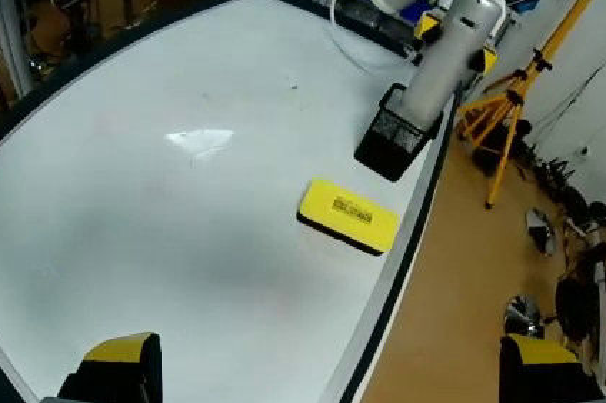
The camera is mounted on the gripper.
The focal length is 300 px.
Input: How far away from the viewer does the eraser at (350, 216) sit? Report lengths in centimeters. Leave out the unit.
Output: 33.0
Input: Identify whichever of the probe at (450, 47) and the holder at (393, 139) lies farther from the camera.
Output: holder
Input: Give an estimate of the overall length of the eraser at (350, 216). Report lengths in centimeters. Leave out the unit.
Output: 11.1
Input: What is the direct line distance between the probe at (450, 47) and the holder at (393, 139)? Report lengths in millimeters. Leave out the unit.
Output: 142
